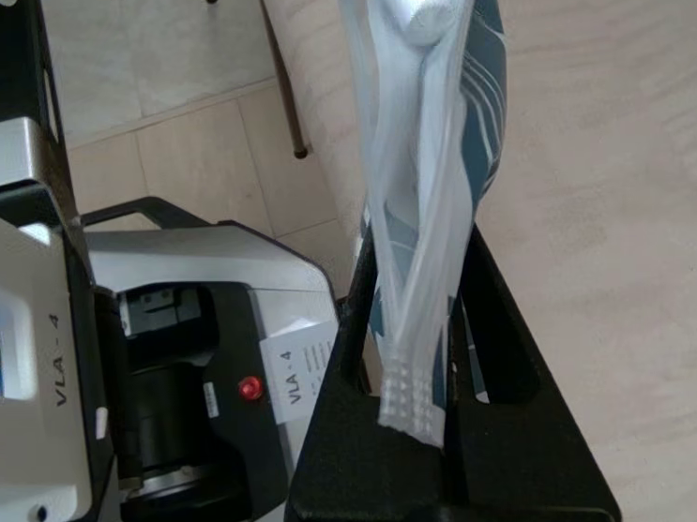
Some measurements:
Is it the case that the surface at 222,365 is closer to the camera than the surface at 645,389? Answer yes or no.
No.

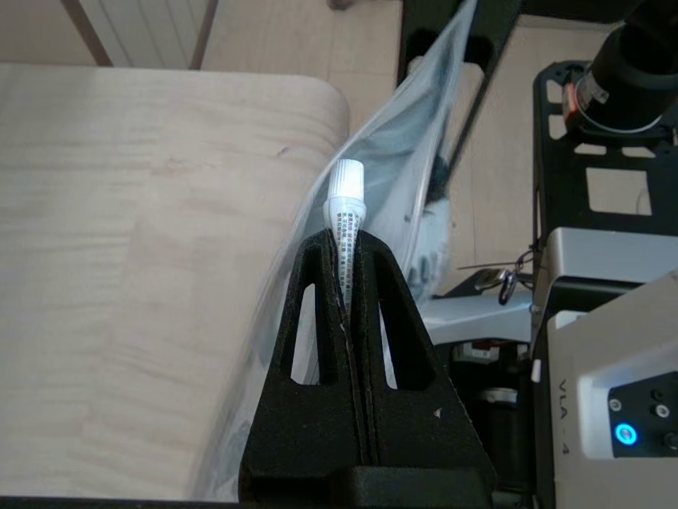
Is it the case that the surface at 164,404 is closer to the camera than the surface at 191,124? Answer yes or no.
Yes.

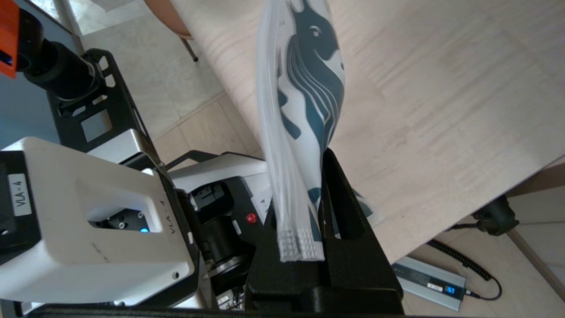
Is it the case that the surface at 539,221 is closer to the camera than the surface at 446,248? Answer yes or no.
Yes.

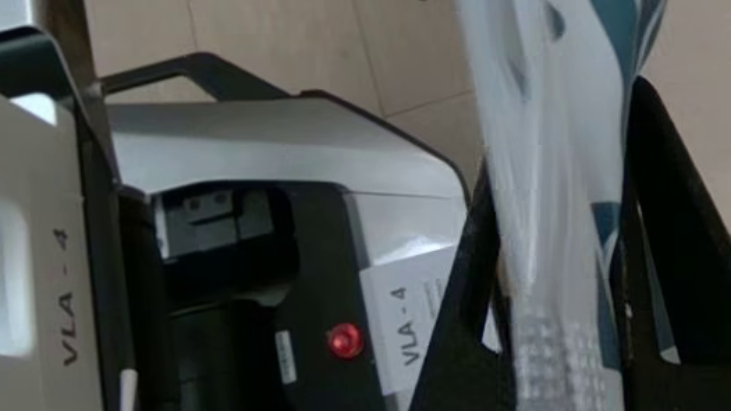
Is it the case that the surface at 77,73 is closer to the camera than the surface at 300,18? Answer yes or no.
Yes.

